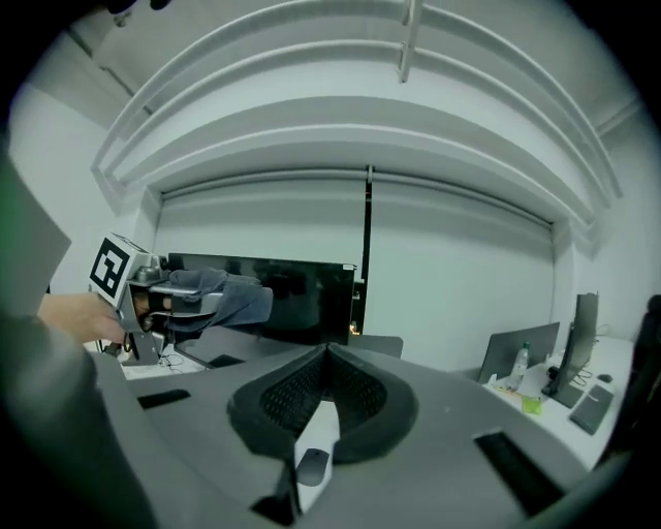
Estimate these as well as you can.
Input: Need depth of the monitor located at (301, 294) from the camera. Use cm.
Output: 34.8 centimetres
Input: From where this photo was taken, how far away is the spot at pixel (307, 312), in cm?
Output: 34.6 centimetres
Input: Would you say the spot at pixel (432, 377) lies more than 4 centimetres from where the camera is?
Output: Yes
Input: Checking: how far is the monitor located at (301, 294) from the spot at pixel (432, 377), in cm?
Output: 31.4 centimetres
